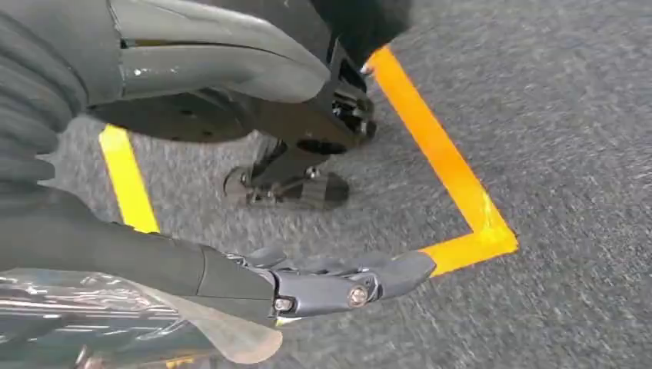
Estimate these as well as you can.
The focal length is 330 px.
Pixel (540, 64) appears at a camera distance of 30.1 cm.
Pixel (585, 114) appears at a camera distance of 28.7 cm.
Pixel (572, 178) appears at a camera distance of 27.7 cm.
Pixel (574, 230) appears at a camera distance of 26.8 cm.
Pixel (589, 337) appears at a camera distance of 25.2 cm.
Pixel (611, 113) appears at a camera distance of 28.4 cm.
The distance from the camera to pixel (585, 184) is 27.5 cm.
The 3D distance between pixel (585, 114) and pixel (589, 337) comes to 18.3 cm.
